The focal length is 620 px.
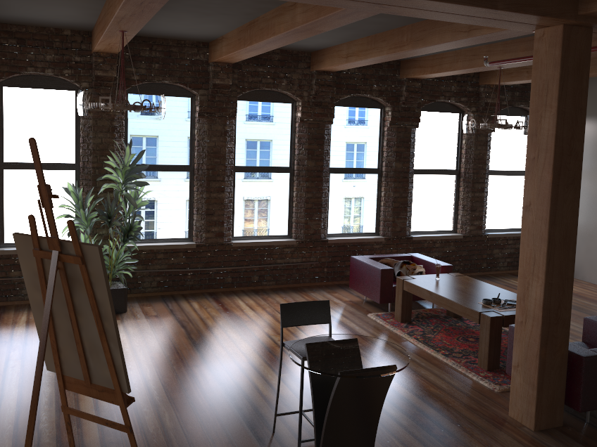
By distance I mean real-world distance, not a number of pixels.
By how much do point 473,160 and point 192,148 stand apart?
4569 millimetres

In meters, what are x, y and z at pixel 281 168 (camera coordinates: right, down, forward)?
(-0.25, -0.80, 9.02)

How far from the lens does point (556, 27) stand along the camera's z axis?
4467 mm

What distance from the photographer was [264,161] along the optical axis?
8950 mm

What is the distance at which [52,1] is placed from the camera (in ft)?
19.4

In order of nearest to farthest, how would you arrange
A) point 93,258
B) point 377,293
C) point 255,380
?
point 93,258
point 255,380
point 377,293

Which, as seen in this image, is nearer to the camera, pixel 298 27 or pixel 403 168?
pixel 298 27

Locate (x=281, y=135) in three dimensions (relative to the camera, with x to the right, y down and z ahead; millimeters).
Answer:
(-239, -1271, 8993)

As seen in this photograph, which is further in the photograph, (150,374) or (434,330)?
(434,330)

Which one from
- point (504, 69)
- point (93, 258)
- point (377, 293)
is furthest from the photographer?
point (504, 69)

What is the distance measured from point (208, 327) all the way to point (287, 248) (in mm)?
2256

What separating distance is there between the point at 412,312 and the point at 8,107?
18.4 feet

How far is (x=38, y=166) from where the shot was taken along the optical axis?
11.2 feet

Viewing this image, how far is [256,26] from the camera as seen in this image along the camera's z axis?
248 inches

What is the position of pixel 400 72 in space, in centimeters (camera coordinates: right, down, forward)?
(154, -229, 929)

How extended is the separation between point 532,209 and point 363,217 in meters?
4.95

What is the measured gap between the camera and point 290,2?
5.40m

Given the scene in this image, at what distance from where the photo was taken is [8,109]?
765 cm

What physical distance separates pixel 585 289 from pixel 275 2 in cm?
689

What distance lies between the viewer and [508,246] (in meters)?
10.6

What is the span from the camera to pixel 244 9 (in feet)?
19.3

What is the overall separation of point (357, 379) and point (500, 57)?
199 inches

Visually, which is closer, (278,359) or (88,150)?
(278,359)
